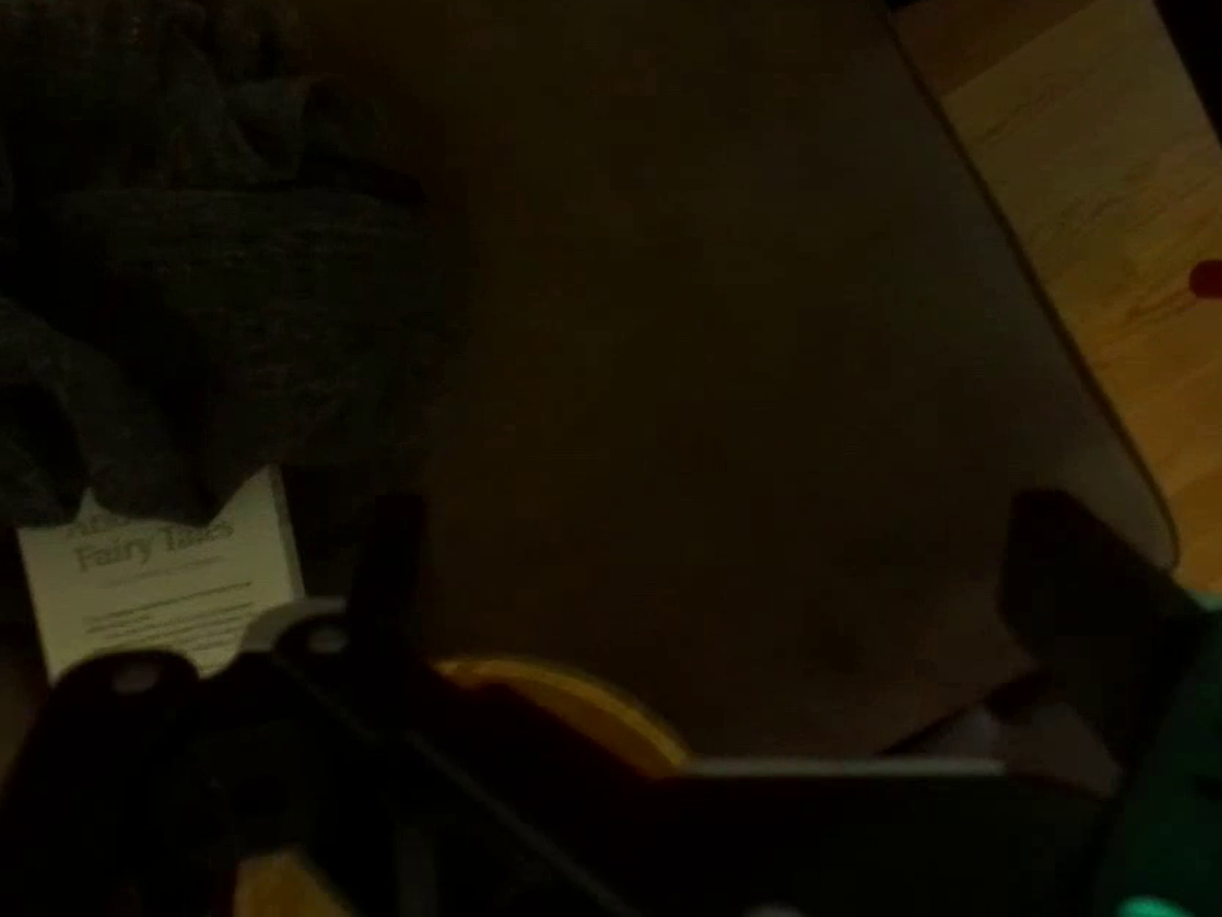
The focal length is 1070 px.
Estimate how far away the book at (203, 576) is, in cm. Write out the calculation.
Actual span ≈ 13.6 cm
Opposite edges: (32, 602), (299, 563)
Span in pixels = √((299 − 32)² + (602 − 563)²) = 270 px
Depth = focal length × actual span / span in pixels = 1070 × 13.6 / 270 = 53.9 cm
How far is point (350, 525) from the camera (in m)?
0.63
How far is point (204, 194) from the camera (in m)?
0.51
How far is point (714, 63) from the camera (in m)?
0.65
